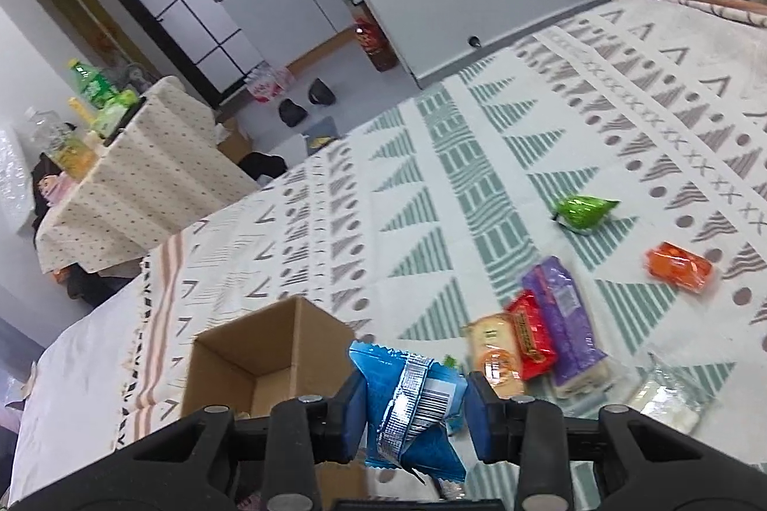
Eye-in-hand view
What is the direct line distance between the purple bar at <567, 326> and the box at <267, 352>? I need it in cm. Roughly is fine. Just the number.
29

